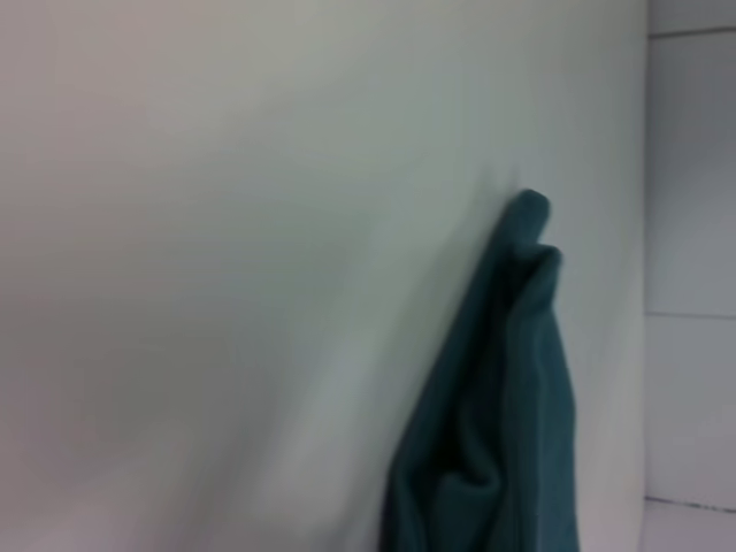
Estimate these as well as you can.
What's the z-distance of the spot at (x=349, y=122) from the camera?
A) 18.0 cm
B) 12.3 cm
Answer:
A
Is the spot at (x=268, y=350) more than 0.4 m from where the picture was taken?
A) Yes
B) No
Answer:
B
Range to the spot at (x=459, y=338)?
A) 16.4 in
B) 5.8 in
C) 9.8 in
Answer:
C
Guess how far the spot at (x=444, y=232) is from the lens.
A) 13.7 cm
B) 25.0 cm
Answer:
B
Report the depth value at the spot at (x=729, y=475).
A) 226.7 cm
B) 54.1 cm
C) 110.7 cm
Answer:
C
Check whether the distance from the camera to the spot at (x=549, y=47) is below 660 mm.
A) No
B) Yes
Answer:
B
